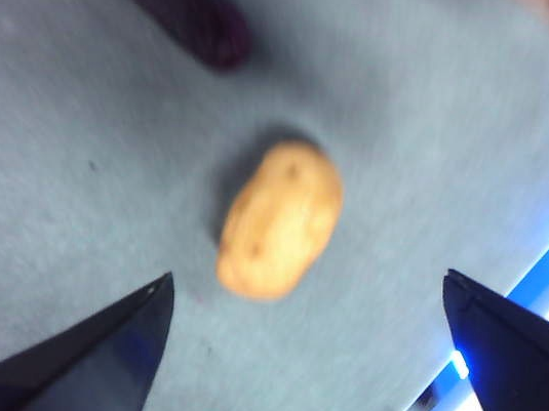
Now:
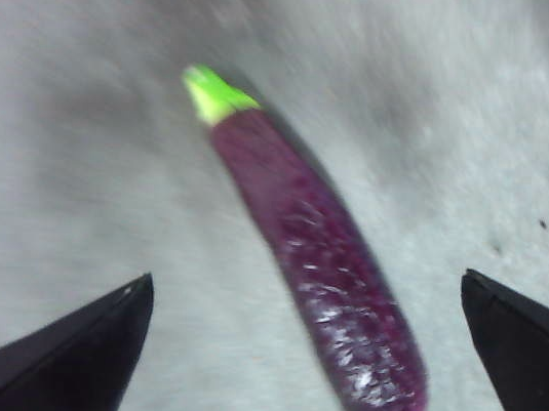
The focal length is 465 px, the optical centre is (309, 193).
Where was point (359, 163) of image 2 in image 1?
out of view
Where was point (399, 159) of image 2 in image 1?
out of view
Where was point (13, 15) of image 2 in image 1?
out of view
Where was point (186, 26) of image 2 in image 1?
out of view
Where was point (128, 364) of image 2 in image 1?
on the gripper
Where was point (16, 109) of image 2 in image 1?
out of view
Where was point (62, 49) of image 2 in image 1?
out of view
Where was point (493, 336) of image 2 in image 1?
on the gripper
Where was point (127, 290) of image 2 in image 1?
on the gripper
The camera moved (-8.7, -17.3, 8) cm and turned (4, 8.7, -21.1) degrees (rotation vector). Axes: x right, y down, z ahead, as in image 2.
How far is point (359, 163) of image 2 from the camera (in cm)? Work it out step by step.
Same point in image 1: out of view, so can't triangulate
Estimated depth ≈ 21.6 cm
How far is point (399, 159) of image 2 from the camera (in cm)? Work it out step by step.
Same point in image 1: out of view, so can't triangulate
Estimated depth ≈ 21.7 cm
